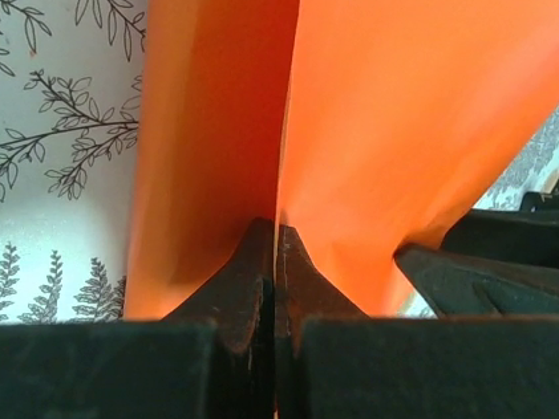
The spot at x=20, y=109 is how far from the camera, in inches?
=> 4.4 inches from the camera.
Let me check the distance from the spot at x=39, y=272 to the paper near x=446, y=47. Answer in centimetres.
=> The distance is about 15.0 centimetres.
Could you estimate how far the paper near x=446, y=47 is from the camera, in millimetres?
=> It's about 181 millimetres away.
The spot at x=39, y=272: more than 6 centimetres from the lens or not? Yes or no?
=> yes
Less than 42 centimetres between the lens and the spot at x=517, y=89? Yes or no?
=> yes
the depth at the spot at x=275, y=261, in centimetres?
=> I'd say 11.3 centimetres.
